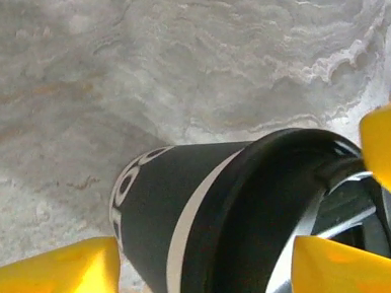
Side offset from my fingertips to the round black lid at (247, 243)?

Probably 1.1 centimeters right.

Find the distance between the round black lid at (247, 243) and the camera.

Estimated at 10.3 centimeters.

